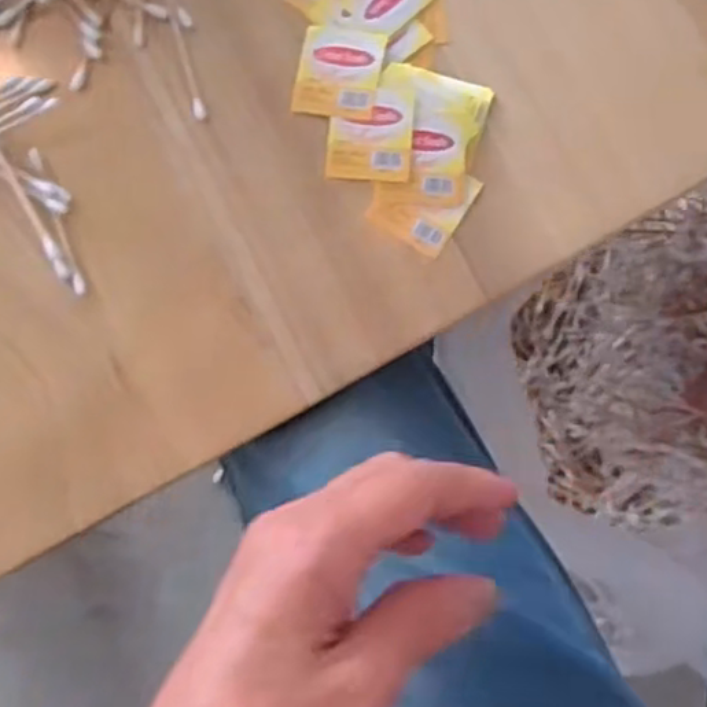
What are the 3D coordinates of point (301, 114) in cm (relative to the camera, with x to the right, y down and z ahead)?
(-2.4, -11.3, 42.0)

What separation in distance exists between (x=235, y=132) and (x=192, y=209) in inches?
1.60

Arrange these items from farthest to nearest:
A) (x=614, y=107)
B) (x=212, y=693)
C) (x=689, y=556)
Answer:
(x=689, y=556) → (x=614, y=107) → (x=212, y=693)

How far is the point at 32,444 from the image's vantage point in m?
0.434

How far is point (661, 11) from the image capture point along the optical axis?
15.87 inches

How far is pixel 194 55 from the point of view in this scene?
1.394ft

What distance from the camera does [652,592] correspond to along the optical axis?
0.725 metres

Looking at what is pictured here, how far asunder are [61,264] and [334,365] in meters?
0.132

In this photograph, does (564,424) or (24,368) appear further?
(564,424)

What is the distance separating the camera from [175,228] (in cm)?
42.6

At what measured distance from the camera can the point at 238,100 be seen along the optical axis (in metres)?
0.424

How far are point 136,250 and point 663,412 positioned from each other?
0.342m

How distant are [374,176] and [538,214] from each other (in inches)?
3.10

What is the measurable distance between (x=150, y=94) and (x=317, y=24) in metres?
0.085

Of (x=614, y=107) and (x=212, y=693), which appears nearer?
(x=212, y=693)

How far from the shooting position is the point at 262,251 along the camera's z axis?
42.1 cm

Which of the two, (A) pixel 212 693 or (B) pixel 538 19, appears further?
(B) pixel 538 19

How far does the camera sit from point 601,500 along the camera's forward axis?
771mm

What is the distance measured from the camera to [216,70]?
42.5 centimetres

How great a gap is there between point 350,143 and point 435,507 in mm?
183

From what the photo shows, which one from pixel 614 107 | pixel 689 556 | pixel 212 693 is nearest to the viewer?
pixel 212 693

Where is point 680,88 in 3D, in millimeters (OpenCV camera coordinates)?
(155, -126, 402)

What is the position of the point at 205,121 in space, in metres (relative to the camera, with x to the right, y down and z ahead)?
(-0.068, -0.109, 0.424)
